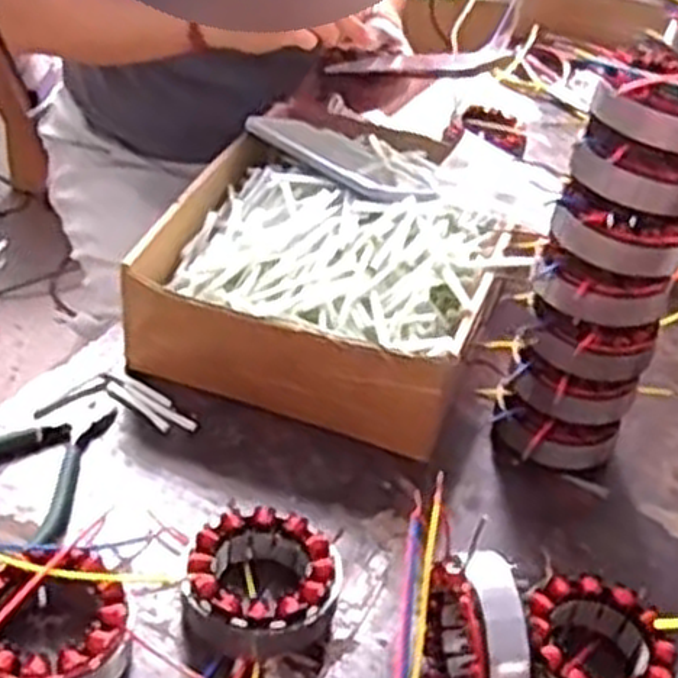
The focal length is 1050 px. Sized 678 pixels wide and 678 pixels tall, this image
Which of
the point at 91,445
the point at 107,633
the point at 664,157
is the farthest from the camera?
the point at 91,445

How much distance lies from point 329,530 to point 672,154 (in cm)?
30.9

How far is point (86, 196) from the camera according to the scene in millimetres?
1152

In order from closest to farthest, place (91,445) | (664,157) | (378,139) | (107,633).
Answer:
(107,633) < (664,157) < (91,445) < (378,139)

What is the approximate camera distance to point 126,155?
1146 millimetres

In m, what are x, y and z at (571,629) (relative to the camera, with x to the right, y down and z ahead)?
(0.134, 0.167, 0.619)

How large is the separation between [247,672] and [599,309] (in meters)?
0.299

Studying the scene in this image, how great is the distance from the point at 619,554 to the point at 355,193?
31.8 cm

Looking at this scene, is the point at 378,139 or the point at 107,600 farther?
the point at 378,139

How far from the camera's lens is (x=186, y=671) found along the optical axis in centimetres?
57.4

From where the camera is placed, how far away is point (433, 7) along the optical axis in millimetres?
1510

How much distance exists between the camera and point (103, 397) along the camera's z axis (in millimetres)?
732

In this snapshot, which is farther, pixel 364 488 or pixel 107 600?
pixel 364 488

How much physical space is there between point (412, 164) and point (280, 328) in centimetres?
26.8

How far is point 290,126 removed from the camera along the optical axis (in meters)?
0.897

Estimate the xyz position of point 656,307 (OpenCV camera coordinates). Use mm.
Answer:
(199, -20, 659)

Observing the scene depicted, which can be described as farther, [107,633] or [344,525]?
[344,525]

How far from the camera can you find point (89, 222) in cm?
114.6

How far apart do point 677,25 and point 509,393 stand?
433 millimetres

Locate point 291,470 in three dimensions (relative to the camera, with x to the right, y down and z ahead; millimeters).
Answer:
(-32, 87, 711)

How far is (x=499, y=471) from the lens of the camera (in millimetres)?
729

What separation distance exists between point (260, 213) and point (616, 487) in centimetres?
32.3

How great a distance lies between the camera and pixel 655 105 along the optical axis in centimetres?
58.9
